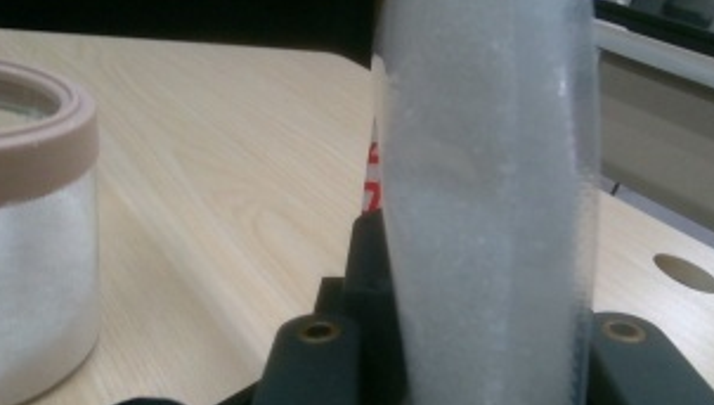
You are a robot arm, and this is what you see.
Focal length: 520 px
Depth estimate for the bag at [490, 204], please. I need it in centimetres. 6.1
Please tell me the depth of the spot at pixel [74, 124] as seen from the camera. I need it in centimetres. 14.9
Going by depth from the camera, is the spot at pixel [469, 349] the nearer one relative to the spot at pixel [620, 271]? Yes
What distance is the spot at pixel [232, 119] from the camera at in centimetres? 44.2
Seen from the camera, which is farther off, the spot at pixel [469, 358] or the spot at pixel [625, 240]? spot at pixel [625, 240]
